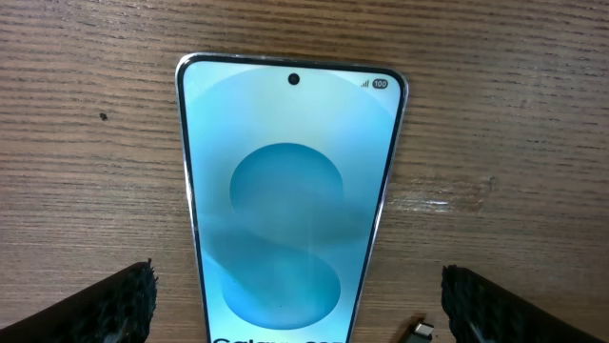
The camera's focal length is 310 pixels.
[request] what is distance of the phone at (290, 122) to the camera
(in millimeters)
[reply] Approximately 99 millimetres.
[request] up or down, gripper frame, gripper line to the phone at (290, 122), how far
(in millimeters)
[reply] Roughly 43 millimetres up.
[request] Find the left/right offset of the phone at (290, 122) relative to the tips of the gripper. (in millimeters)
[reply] It's 4 millimetres left.
